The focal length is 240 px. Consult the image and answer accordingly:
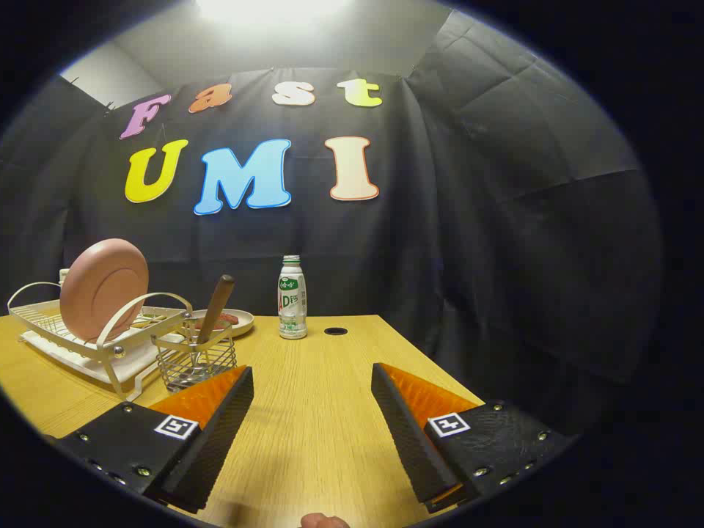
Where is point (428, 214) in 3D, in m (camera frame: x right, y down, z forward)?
(0.275, -0.200, 0.808)

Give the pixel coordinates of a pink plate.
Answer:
(103,288)

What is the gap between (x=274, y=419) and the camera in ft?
0.604

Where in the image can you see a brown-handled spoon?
(215, 307)

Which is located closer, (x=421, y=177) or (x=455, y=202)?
(x=455, y=202)

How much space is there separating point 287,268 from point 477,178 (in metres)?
0.610

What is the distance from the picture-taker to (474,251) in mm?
644

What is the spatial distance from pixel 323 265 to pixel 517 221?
1.872 feet

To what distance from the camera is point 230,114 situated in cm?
71.4

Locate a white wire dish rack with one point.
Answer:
(90, 348)

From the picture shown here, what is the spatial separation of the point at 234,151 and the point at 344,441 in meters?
0.951

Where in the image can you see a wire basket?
(196,361)

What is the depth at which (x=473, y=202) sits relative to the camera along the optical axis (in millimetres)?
640

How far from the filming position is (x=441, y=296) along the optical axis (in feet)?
2.605

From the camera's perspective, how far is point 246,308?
0.682m

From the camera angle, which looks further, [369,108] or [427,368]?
[369,108]

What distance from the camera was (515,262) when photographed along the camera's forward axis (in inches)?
19.36

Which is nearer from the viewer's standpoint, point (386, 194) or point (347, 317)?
point (347, 317)

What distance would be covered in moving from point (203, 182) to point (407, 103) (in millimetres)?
938

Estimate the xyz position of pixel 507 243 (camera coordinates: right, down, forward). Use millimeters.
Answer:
(400, -64, 517)

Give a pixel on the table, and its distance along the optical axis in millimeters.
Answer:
(308,411), 207 millimeters

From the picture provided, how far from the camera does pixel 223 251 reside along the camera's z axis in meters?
0.686

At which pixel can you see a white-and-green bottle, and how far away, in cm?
(292, 298), 46.0 cm
